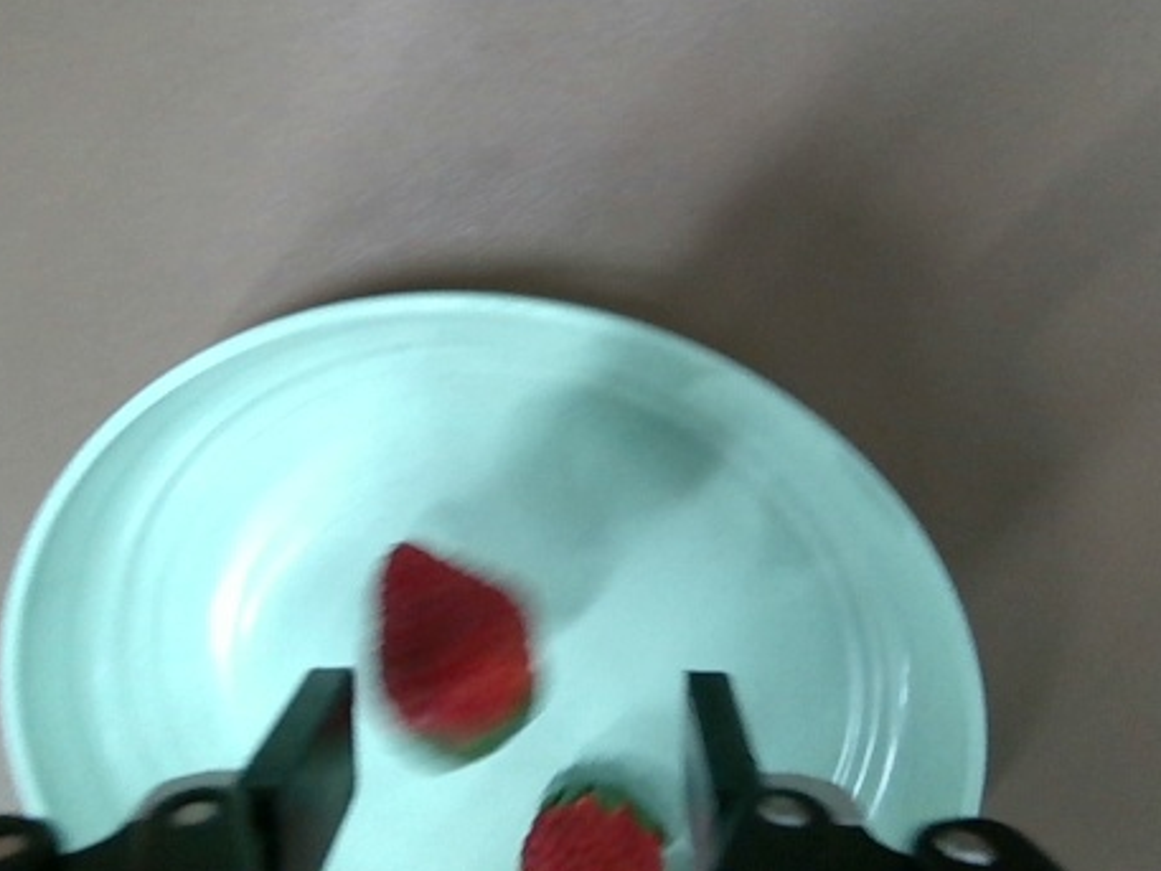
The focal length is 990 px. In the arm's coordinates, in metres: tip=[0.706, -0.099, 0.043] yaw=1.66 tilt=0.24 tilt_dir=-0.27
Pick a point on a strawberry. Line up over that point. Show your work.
Strawberry: pixel (456, 661)
Where the gripper would land: (537, 628)
Gap right in the picture ≈ -0.014 m
Gap up in the picture ≈ -0.001 m
Picture right, in the arm's axes = (cos(yaw), sin(yaw)) = (cos(1.66), sin(1.66)) = (-0.089, 0.996)
Picture up, in the arm's axes = (-sin(yaw), cos(yaw)) = (-0.996, -0.089)
Move = gap right × picture right + gap up × picture up = -0.014 × (-0.089, 0.996) + (-0.001) × (-0.996, -0.089) = (0.002, -0.014) m
New position = tip + move = (0.706, -0.099) + (0.002, -0.014) = (0.708, -0.113) m
Length of the move = √(0.002² + (-0.014)²) = 0.014 m
Already lined up (within 0.02 m)? 0.014 < 0.02, so yes
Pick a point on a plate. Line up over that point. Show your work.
Plate: pixel (682, 521)
Where the gripper would land: (537, 628)
Gap right in the picture ≈ 0.027 m
Gap up in the picture ≈ 0.014 m
Picture right, in the arm's axes = (cos(yaw), sin(yaw)) = (cos(1.66), sin(1.66)) = (-0.089, 0.996)
Picture up, in the arm's axes = (-sin(yaw), cos(yaw)) = (-0.996, -0.089)
Move = gap right × picture right + gap up × picture up = 0.027 × (-0.089, 0.996) + 0.014 × (-0.996, -0.089) = (-0.016, 0.026) m
New position = tip + move = (0.706, -0.099) + (-0.016, 0.026) = (0.690, -0.073) m
Length of the move = √((-0.016)² + 0.026²) = 0.031 m
Already lined up (within 0.02 m)? 0.031 ≥ 0.02, so no
